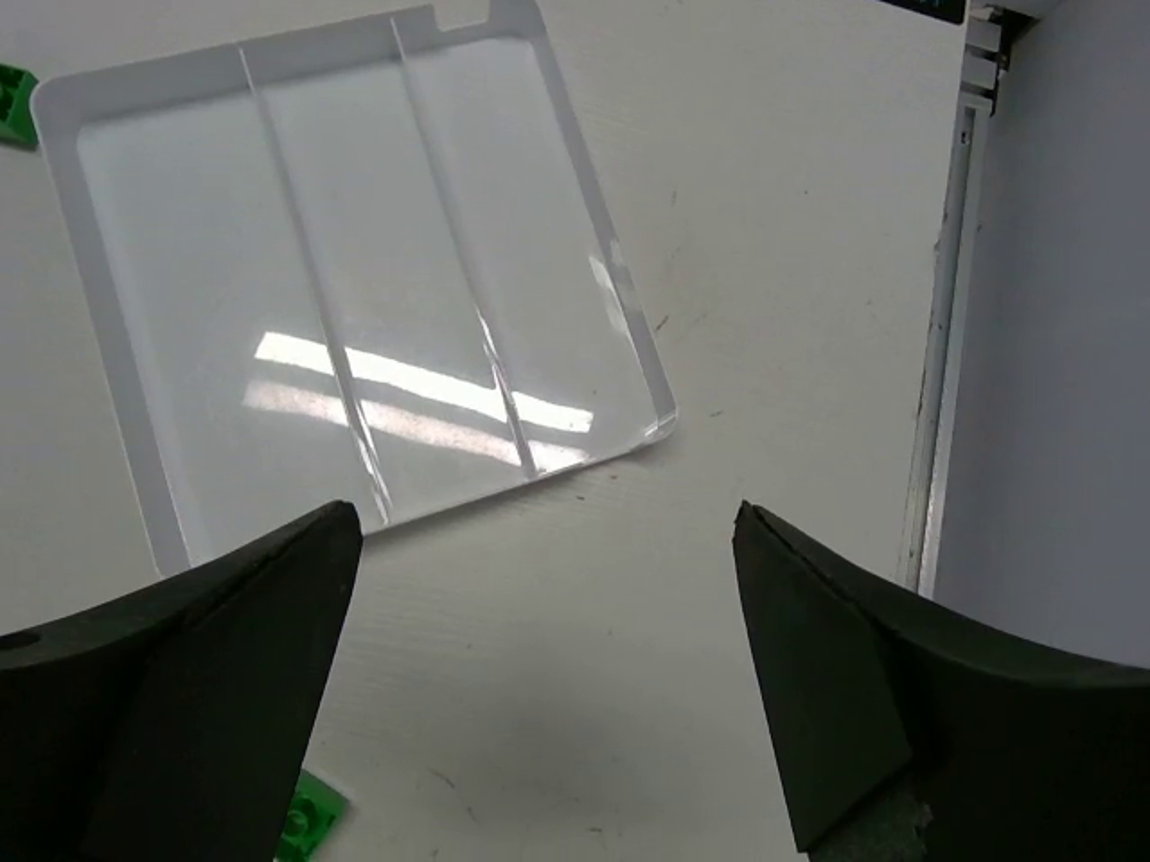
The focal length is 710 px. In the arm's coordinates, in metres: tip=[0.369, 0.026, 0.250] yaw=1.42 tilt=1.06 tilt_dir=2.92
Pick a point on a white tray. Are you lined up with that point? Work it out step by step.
White tray: pixel (356, 282)
Where the gripper would land if it went straight down: (507, 544)
Offset right in the picture ≈ -0.087 m
Offset up in the picture ≈ 0.141 m
Picture right, in the arm's axes = (cos(yaw), sin(yaw)) = (cos(1.42), sin(1.42)) = (0.150, 0.989)
Picture up, in the arm's axes = (-sin(yaw), cos(yaw)) = (-0.989, 0.150)
Move = offset right × picture right + offset up × picture up = -0.087 × (0.150, 0.989) + 0.141 × (-0.989, 0.150) = (-0.152, -0.065) m
Goal = tip + move = (0.369, 0.026) + (-0.152, -0.065) = (0.217, -0.039) m
Distance to move = √((-0.152)² + (-0.065)²) = 0.165 m
Lined up (within 0.02 m)? 0.165 ≥ 0.02, so no
